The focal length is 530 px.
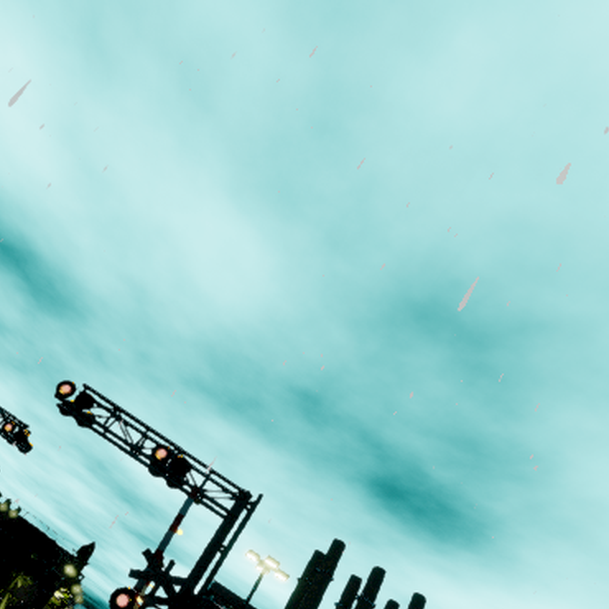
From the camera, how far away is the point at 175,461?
684 inches

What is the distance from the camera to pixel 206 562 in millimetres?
16228

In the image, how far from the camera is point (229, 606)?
36.1 meters

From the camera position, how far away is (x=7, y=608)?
63.2 metres
